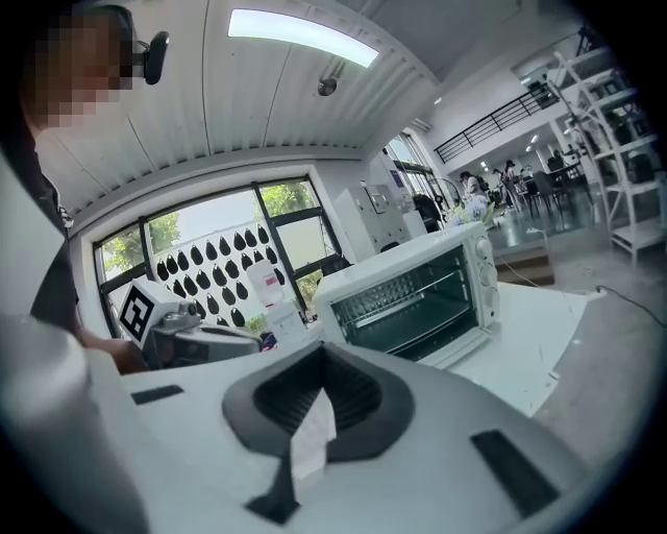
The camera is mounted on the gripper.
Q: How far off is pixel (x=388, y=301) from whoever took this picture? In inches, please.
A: 20 inches.
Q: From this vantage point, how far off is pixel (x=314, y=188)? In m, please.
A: 2.53 metres.
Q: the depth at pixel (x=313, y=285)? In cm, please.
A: 232 centimetres.
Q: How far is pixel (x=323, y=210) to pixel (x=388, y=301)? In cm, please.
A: 231 centimetres.
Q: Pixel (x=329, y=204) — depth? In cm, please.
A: 238 centimetres.
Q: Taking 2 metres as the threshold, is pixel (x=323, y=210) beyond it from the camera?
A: Yep.
